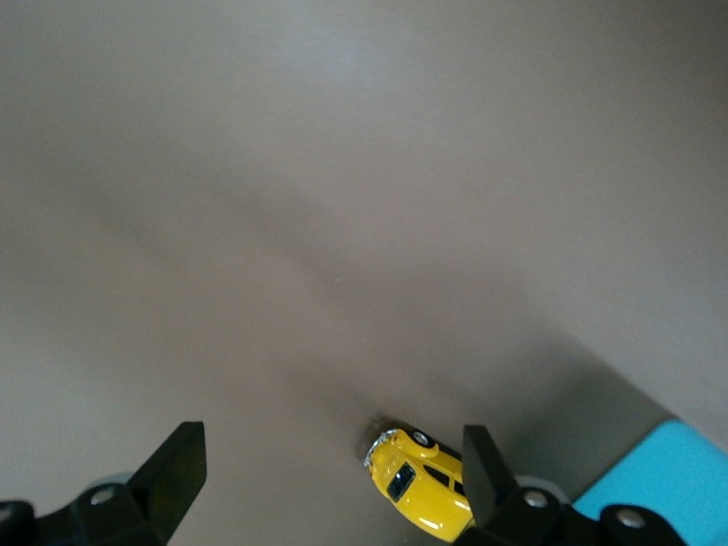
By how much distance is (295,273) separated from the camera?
10.89 inches

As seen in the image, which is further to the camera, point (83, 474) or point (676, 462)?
point (83, 474)

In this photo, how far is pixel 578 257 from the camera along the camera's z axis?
25.6cm

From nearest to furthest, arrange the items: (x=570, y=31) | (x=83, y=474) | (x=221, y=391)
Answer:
(x=570, y=31)
(x=221, y=391)
(x=83, y=474)

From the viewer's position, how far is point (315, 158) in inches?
10.25

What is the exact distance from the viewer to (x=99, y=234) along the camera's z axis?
0.285 meters

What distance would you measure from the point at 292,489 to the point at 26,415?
0.668 ft

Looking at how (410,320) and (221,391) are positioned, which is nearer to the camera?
(410,320)

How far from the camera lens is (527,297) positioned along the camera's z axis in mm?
264

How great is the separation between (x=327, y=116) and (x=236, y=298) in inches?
5.00

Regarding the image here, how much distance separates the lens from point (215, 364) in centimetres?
29.6

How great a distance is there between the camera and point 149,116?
0.265 metres

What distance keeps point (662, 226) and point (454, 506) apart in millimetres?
203

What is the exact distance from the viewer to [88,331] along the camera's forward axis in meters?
0.300

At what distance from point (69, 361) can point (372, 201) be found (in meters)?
0.241

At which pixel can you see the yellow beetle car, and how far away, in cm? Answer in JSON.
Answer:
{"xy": [419, 486], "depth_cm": 26.5}

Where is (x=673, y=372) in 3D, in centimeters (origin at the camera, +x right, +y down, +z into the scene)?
(18.5, 5.9, 26.3)

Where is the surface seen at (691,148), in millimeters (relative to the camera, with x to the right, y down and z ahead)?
(177, -69, 238)
